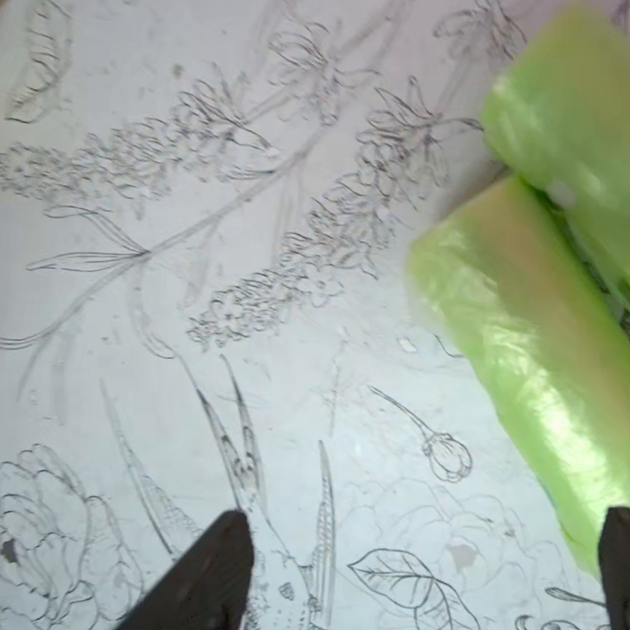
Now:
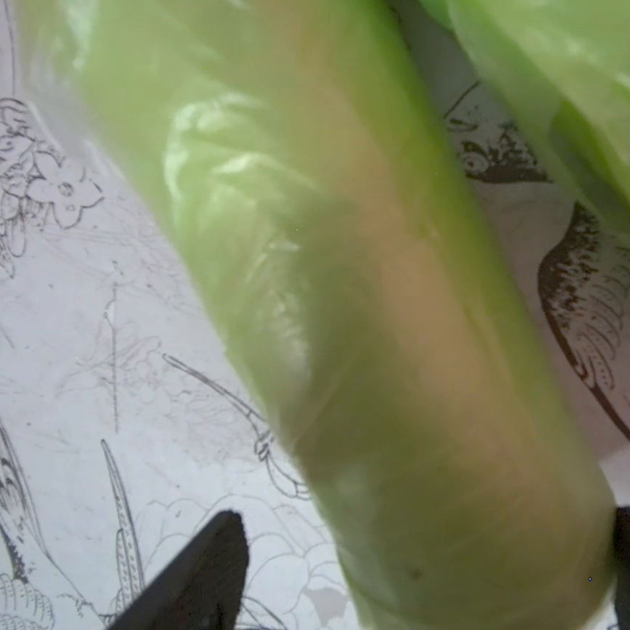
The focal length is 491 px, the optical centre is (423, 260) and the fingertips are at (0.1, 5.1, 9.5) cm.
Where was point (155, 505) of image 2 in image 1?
[350, 486]
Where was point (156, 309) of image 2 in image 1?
[368, 358]
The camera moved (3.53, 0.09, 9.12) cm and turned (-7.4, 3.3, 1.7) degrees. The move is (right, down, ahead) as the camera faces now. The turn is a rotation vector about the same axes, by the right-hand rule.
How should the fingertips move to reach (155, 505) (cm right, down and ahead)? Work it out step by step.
In image 1: (350, 486)
Lens distortion: small
With the camera's turn undone = (350, 486) rotated by (7.4, -3.3, -1.7) degrees = (331, 417)
Parallax in x = 331 - 155 = 176 px
Pixels from centre = 331 - 423 = -92 px
Depth = (focal length × move right - pixels from centre × move ahead) / parallax = (491 × 3.53 - (-92) × 9.12) / 176 = (1733.23 - (-839.04)) / 176 = 2572.27 / 176 = 14.6 cm
Right of the camera ≈ -8.0 cm
Down from the camera ≈ 6.8 cm
Offset = (right, down, depth) - fingertips = (-8.0, 6.8, 14.6) - (0.1, 5.1, 9.5) = (-8.1, 1.7, 5.1) cm
Would closing now pinch that exact spot? no
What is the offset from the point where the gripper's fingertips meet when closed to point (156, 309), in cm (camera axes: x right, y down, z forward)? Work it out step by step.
In image 1: (368, 358)
Lens distortion: small
With the camera's turn undone = (368, 358) rotated by (7.4, -3.3, -1.7) degrees = (342, 296)
Parallax in x = 342 - 156 = 186 px
Pixels from centre = 342 - 423 = -81 px
Depth = (focal length × move right - pixels from centre × move ahead) / parallax = (491 × 3.53 - (-81) × 9.12) / 186 = (1733.23 - (-738.72)) / 186 = 2471.95 / 186 = 13.3 cm
Right of the camera = (x - centre x) × depth / focal length = (156 - 423) × 13.3 / 491 = -7.2 cm
Down from the camera = (y - centre y) × depth / focal length = (309 - 260) × 13.3 / 491 = 1.3 cm
Offset = (right, down, depth) - fingertips = (-7.2, 1.3, 13.3) - (0.1, 5.1, 9.5) = (-7.3, -3.8, 3.8) cm
Would closing now pinch that exact spot? no
